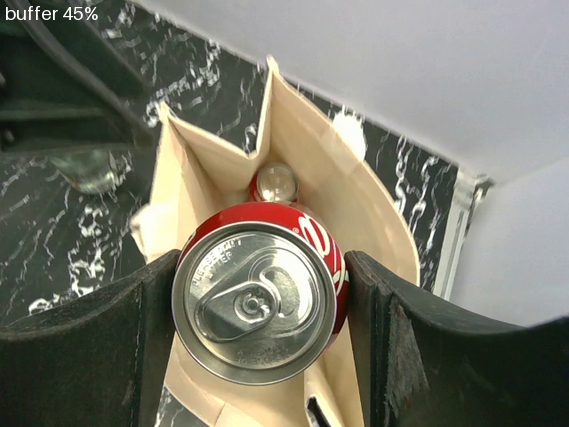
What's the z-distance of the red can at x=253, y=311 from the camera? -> 111 millimetres
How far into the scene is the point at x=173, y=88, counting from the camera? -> 572 millimetres
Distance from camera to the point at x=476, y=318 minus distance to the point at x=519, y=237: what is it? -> -485 millimetres
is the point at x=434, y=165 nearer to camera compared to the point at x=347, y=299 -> no
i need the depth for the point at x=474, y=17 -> 448 millimetres
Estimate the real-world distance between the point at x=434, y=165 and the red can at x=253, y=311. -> 637 millimetres
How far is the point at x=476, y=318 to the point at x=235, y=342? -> 71 millimetres
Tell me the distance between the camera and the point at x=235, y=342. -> 113 millimetres
